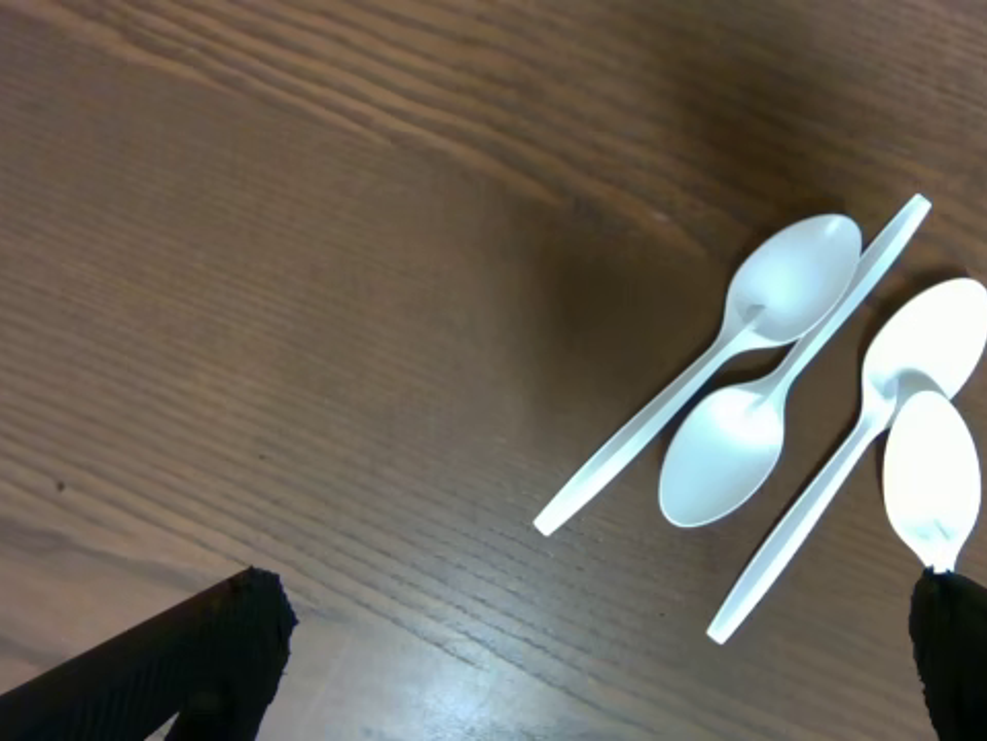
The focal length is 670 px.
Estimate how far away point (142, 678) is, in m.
0.067
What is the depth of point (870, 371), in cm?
25.9
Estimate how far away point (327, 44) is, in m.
0.280
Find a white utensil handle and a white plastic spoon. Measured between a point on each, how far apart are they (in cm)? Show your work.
White utensil handle: pixel (786, 538), depth ~ 25.6 cm
White plastic spoon: pixel (932, 466), depth ~ 25.1 cm
Offset in the image plane ~ 6.1 cm
Depth offset = 25.6 - 25.1 = 0.5 cm
Total distance = sqrt(offset in the image plane**2 + depth offset**2) = sqrt(6.1**2 + 0.5**2) = 6.1 cm
